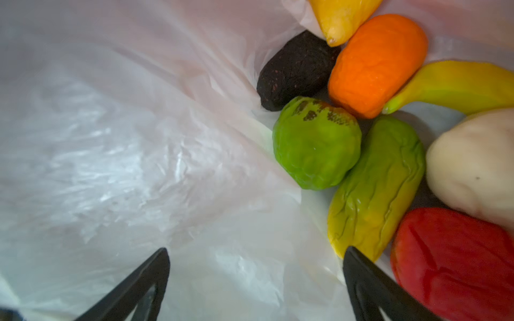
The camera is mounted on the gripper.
Is the yellow banana-shaped fruit at [341, 16] neither left of the centre nor in the exact middle of the photo? Answer in JSON.
=> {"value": "yes"}
A curtain is raised over the photo from its bottom edge. Which of the green fruit at [316, 132] or the yellow banana-shaped fruit at [341, 16] gets covered first? Answer in JSON.
=> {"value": "the green fruit"}
Cutting away the image from the top down, is the yellow banana-shaped fruit at [341, 16] gone before the green fruit at [316, 132]? Answer in JSON.
=> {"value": "yes"}
